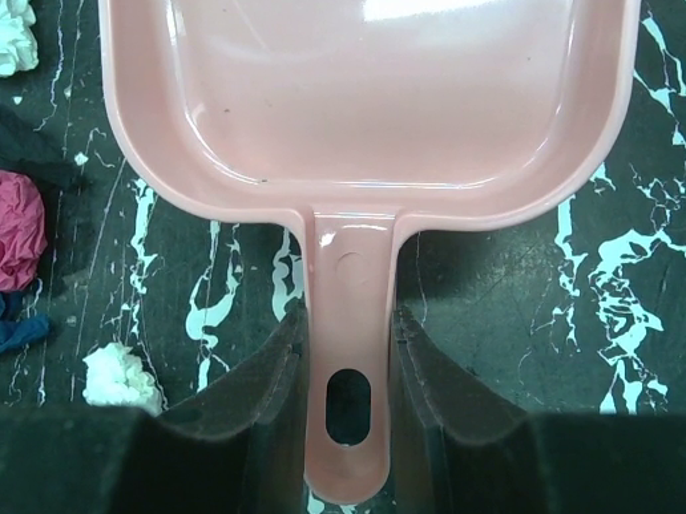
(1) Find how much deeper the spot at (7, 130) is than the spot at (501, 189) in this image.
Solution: Roughly 8.3 cm farther from the camera.
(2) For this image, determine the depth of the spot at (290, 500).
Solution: The camera is 9.0 cm from the spot at (290, 500).
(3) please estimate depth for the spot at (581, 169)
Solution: Approximately 13.2 cm.
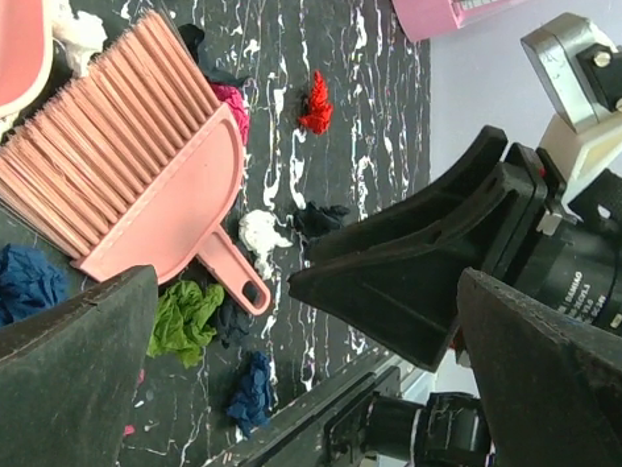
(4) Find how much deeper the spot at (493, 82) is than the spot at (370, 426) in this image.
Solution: Roughly 18.7 cm farther from the camera.
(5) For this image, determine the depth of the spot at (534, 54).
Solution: The camera is 19.8 cm from the spot at (534, 54).
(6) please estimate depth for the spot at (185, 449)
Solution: Approximately 33.1 cm.
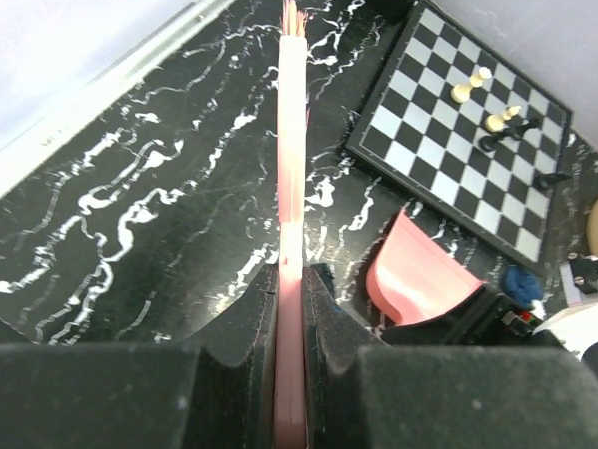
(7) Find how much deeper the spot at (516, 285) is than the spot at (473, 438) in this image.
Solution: Roughly 47.5 cm farther from the camera.
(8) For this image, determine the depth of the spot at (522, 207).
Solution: The camera is 53.8 cm from the spot at (522, 207).
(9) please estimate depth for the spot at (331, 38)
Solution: Approximately 53.7 cm.
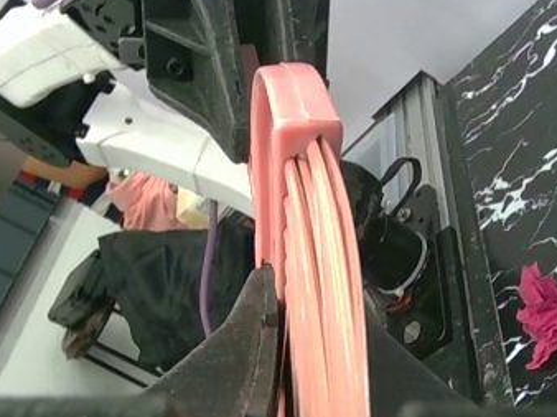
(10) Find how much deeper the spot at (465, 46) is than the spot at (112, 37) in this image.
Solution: Roughly 41.9 cm farther from the camera.
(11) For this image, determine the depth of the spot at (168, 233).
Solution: The camera is 98.3 cm from the spot at (168, 233).
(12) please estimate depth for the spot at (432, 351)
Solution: Approximately 52.8 cm.
